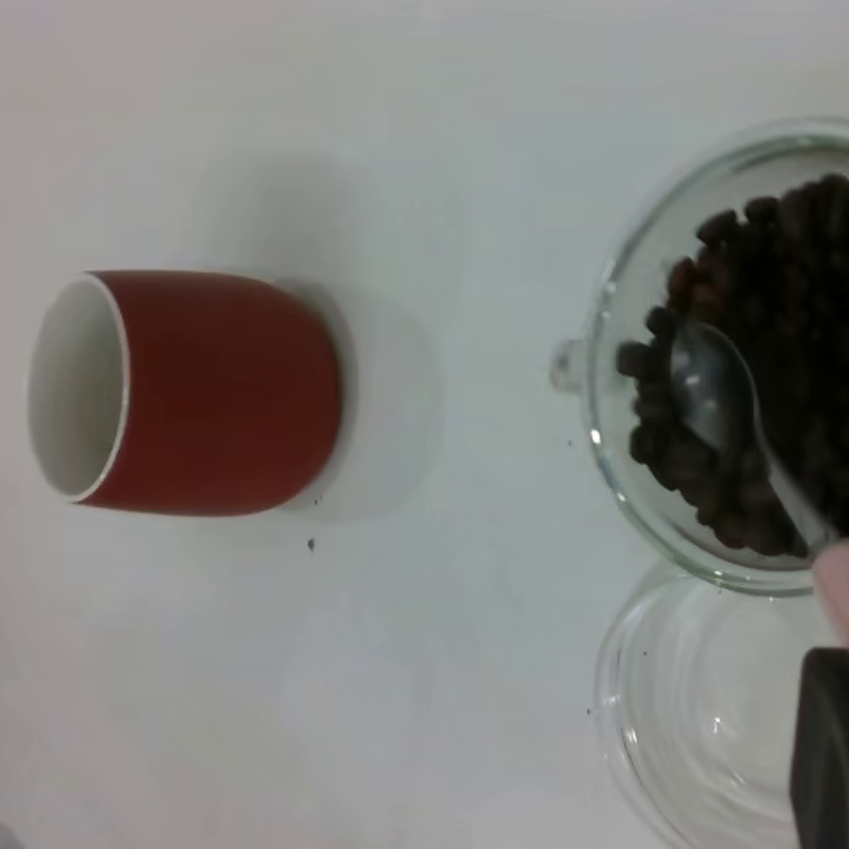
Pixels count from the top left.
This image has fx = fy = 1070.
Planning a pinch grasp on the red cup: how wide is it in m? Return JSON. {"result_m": 0.114}
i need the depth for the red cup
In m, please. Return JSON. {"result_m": 0.362}
